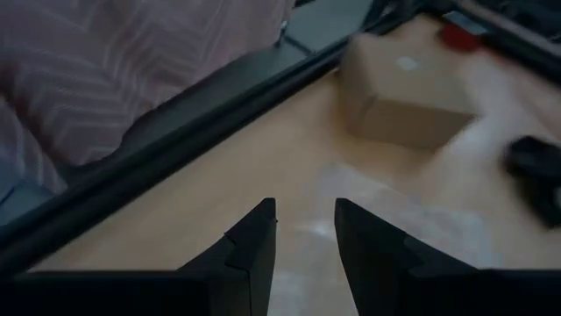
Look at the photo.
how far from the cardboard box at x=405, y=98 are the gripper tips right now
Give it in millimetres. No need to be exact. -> 177 millimetres
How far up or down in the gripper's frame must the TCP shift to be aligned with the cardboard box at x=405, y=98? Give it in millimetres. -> Up by 23 millimetres
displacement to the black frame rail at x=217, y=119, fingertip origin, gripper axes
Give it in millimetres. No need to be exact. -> Left by 62 millimetres, up by 8 millimetres, forward by 128 millimetres
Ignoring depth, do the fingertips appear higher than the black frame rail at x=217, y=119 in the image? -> No
